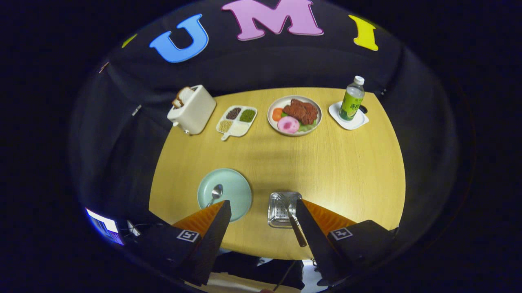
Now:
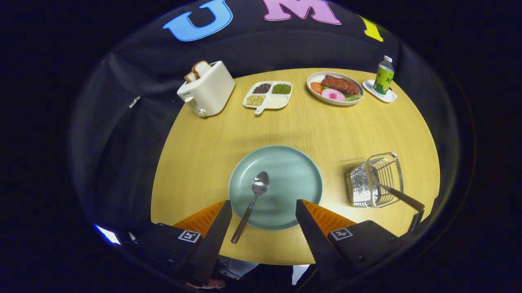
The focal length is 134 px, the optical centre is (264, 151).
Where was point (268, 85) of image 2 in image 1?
[238, 110]
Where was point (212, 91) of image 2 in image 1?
[193, 117]
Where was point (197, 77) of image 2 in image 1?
[181, 104]
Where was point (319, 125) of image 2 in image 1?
[266, 154]
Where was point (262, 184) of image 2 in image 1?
[217, 194]
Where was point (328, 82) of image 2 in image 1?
[288, 110]
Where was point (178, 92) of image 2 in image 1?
[168, 116]
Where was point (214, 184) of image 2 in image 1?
[191, 189]
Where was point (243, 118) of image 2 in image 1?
[215, 140]
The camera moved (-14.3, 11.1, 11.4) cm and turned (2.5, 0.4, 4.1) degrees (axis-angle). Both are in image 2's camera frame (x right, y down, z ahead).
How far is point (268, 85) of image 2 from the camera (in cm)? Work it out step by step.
Same point in image 1: (238, 110)
Lens distortion: too large to triangulate
Estimated depth: about 44.7 cm
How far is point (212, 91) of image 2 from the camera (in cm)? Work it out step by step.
Same point in image 1: (193, 117)
Lens distortion: too large to triangulate
Estimated depth: about 37.3 cm
